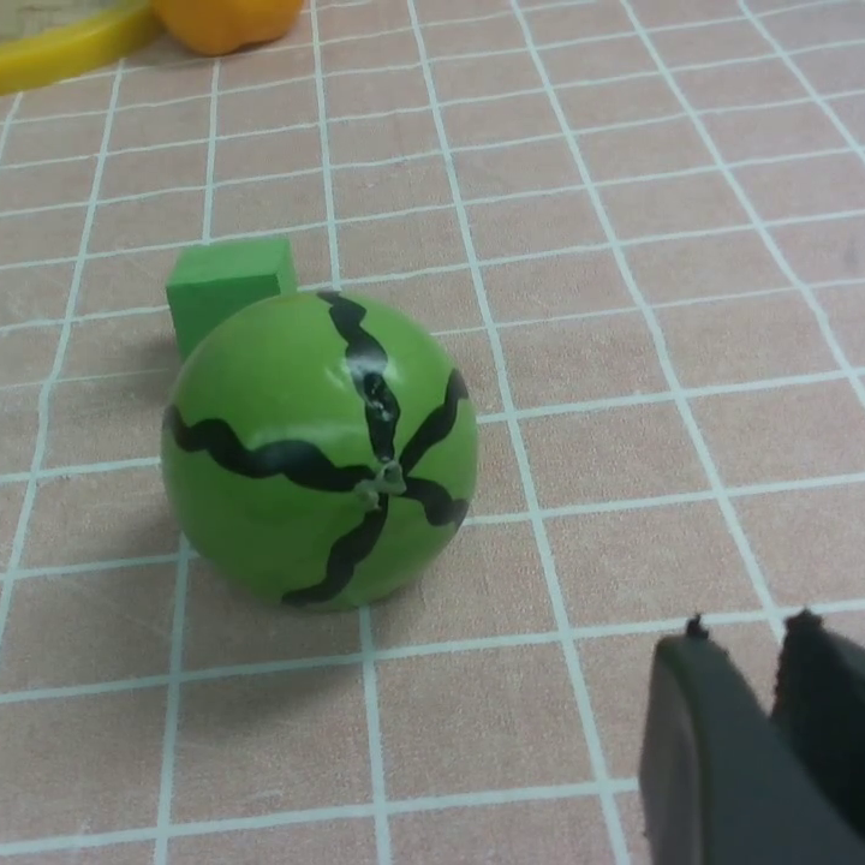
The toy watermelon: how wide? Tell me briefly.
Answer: Measured across, the toy watermelon comes to 0.073 m.
